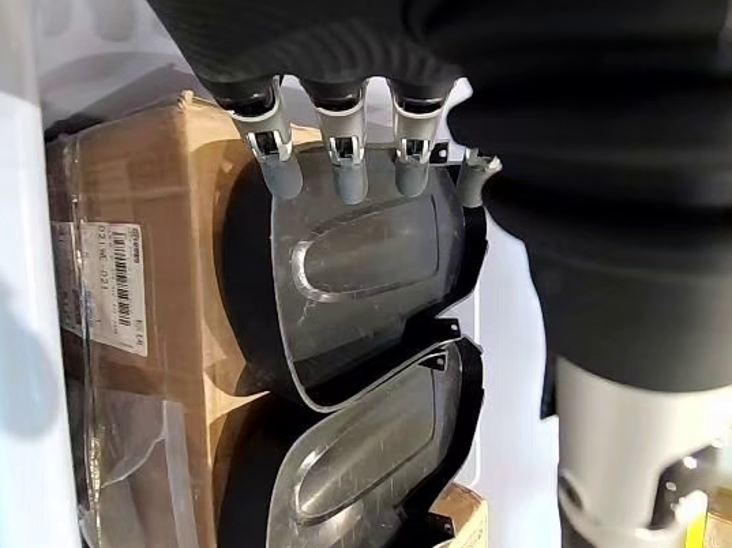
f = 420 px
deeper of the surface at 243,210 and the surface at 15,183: The surface at 243,210
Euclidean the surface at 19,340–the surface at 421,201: 30 cm
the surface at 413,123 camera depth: 15 cm
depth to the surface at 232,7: 7 cm
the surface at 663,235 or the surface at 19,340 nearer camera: The surface at 663,235
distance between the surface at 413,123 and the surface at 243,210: 9 cm
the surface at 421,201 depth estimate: 36 cm
